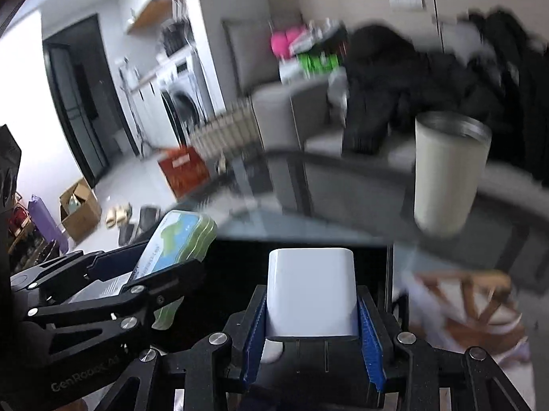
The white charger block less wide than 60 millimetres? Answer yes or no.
Yes.
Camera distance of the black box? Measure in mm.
236 millimetres.
